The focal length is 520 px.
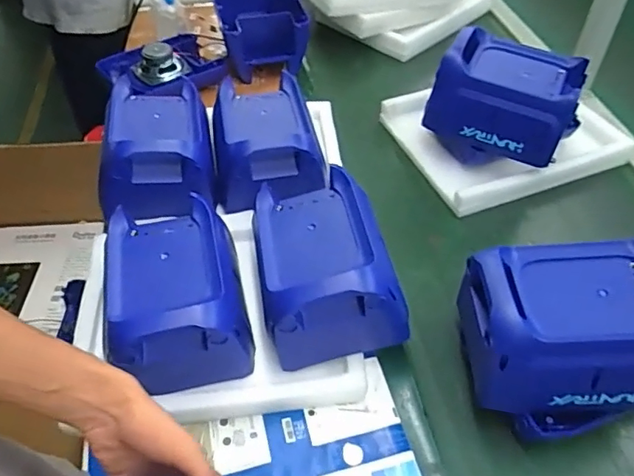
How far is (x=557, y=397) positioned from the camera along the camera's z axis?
0.553m

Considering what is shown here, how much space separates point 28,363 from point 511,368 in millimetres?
445

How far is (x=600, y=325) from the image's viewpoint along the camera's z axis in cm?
52.3

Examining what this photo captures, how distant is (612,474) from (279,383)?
1.291 feet

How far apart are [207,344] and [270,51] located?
0.705 m

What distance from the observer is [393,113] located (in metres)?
0.972

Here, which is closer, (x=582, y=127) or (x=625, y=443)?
(x=625, y=443)

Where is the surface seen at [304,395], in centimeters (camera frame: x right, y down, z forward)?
(-1.4, 18.5, 60.6)

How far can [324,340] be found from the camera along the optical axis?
0.599m

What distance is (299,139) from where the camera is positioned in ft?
2.454

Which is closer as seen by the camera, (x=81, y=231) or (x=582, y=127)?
(x=582, y=127)

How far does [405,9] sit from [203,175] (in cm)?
70.5

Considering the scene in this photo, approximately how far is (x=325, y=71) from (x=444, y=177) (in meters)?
0.526

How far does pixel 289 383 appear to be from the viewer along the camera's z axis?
60.5 cm

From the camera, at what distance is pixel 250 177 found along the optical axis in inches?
29.81

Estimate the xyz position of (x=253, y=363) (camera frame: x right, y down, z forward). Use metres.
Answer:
(-0.079, 0.156, 0.639)

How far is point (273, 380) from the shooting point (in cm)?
60.6

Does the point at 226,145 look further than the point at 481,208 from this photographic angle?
No

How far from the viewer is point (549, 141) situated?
31.56 inches

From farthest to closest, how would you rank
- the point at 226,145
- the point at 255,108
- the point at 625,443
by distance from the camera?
the point at 255,108, the point at 226,145, the point at 625,443

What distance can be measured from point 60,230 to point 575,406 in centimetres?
108.7

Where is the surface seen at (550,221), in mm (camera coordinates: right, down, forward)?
(374, -27, 830)

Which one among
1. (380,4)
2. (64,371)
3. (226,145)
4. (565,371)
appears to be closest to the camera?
(64,371)
